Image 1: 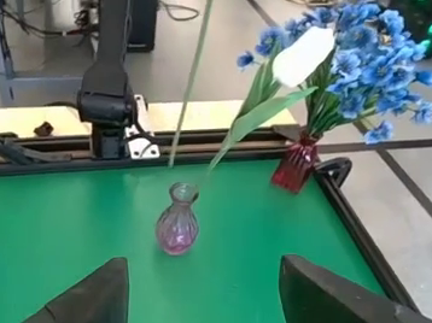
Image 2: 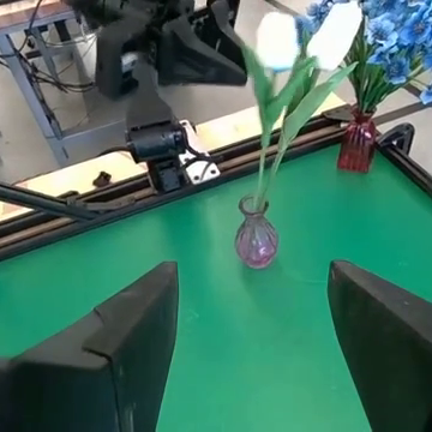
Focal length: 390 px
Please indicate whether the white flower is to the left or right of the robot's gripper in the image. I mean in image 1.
right
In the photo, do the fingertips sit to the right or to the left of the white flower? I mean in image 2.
left
